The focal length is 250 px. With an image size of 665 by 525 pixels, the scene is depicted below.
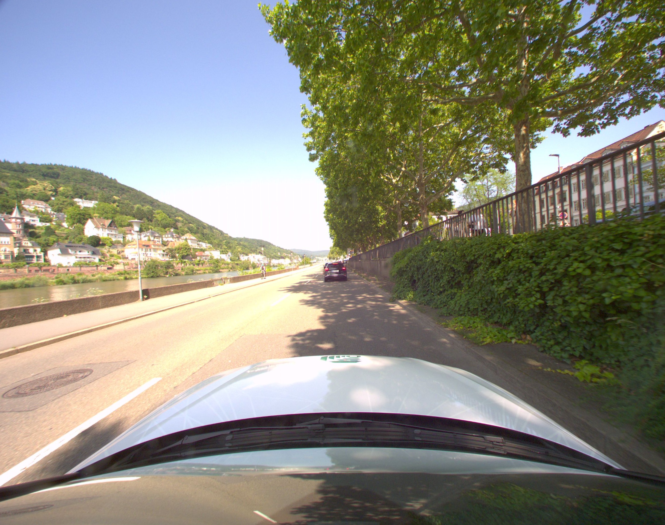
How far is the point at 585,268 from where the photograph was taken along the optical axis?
2874 millimetres

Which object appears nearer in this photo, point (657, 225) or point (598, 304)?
point (657, 225)

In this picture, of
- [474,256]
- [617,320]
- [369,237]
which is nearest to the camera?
[617,320]

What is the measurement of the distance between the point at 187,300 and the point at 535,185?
13780 millimetres

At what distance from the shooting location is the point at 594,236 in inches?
109

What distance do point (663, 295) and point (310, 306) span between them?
7824mm

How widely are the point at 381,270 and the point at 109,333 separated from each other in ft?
50.2

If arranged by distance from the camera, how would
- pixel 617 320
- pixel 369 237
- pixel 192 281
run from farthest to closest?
pixel 369 237
pixel 192 281
pixel 617 320

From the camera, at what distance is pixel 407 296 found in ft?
27.7

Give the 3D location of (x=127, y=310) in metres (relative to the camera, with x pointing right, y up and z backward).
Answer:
(-8.43, -1.95, -10.02)

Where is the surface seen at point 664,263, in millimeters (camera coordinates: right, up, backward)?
(2833, -19, -2155)

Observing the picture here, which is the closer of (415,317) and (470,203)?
(415,317)

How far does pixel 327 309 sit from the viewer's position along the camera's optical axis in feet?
26.8

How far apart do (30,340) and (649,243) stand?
11175 millimetres

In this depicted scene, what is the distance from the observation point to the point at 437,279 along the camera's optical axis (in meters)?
7.13

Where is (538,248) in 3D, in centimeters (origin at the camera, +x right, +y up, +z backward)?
(286, 18, -354)

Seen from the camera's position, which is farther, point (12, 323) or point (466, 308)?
point (12, 323)

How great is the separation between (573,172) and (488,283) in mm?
2106

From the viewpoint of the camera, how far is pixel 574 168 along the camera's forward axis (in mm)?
3513

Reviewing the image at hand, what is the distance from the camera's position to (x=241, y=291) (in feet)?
54.0

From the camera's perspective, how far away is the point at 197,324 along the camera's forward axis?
6.91m

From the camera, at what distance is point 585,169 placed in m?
3.38

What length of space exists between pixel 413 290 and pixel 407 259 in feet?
4.16
